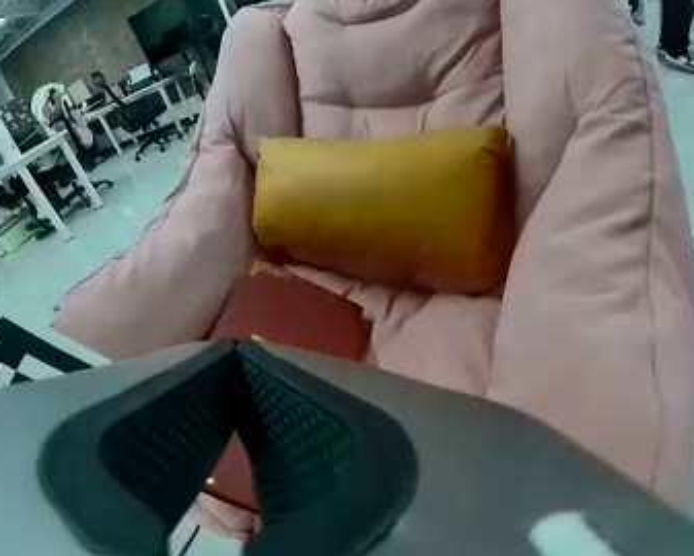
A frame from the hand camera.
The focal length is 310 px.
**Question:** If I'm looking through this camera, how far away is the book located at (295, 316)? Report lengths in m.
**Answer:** 0.406 m

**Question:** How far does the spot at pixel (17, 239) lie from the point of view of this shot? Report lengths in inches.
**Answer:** 76.4 in

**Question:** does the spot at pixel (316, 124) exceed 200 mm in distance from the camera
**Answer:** yes

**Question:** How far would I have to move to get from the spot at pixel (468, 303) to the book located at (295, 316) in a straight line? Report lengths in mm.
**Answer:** 222 mm

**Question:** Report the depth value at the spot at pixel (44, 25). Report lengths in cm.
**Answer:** 221.2 cm

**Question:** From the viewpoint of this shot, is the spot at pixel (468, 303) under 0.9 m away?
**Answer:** yes

